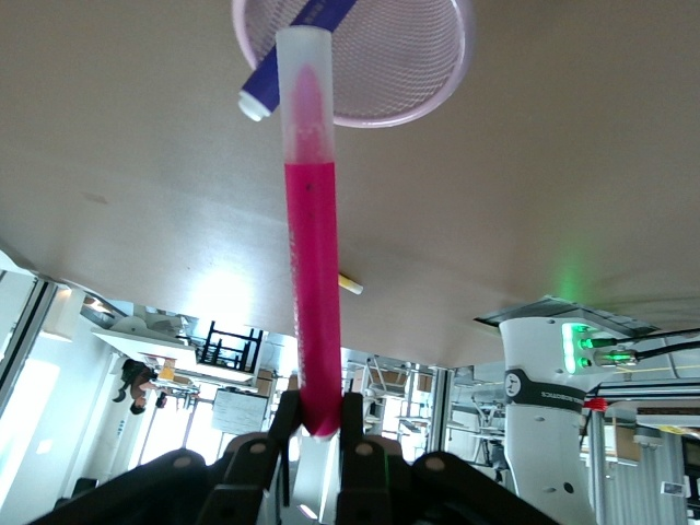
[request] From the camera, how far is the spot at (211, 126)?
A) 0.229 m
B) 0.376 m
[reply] B
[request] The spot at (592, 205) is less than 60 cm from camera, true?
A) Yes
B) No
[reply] A
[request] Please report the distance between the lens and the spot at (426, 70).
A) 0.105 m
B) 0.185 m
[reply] B
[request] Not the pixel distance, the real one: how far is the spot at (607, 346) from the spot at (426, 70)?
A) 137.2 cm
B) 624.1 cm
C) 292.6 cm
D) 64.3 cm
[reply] D
